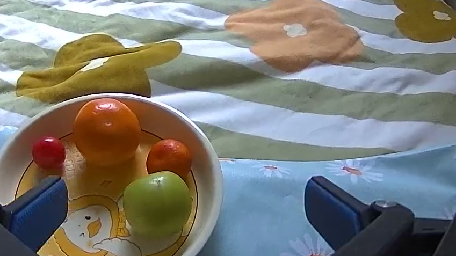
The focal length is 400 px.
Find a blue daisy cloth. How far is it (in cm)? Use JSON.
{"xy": [364, 181], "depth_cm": 35.1}
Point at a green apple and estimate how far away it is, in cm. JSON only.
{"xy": [158, 203], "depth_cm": 28.5}
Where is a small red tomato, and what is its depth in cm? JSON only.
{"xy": [48, 152], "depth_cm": 33.9}
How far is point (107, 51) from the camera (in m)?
0.765
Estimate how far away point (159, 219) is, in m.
0.284
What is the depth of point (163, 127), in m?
0.373
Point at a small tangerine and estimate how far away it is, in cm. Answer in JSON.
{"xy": [169, 156], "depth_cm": 32.8}
